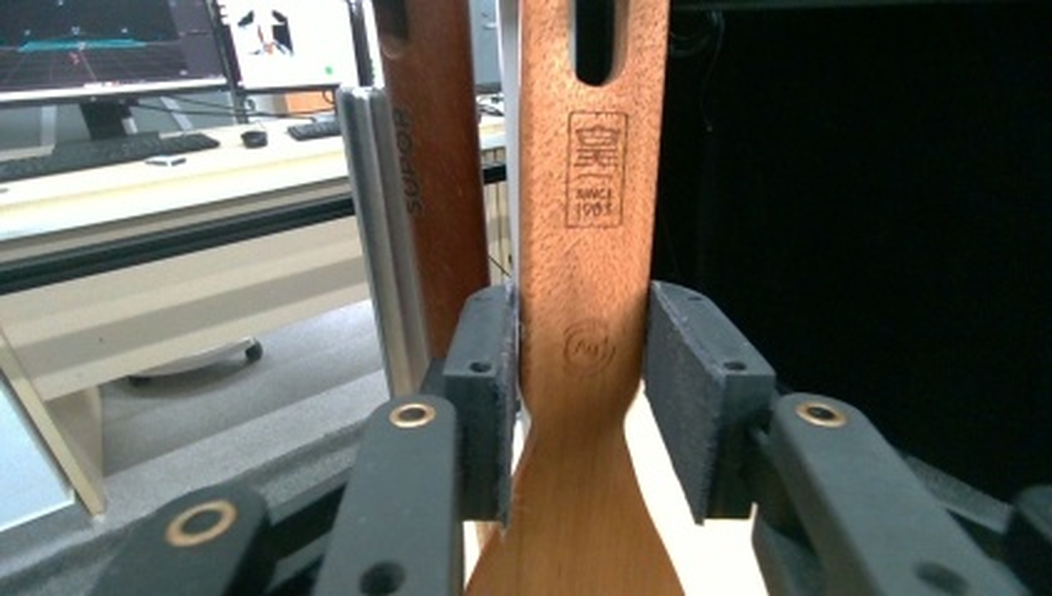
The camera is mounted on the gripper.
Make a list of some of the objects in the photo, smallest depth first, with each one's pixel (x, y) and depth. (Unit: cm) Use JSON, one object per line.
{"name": "computer monitor", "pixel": [864, 194], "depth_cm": 106.7}
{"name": "white desk", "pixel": [68, 338], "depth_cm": 110.8}
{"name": "black keyboard", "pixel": [65, 157], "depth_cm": 122.6}
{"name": "computer monitor", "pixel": [100, 55], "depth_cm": 124.4}
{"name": "computer mouse", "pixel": [256, 137], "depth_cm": 132.4}
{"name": "computer monitor", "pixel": [271, 45], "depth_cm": 140.8}
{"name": "black keyboard", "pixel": [321, 130], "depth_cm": 141.6}

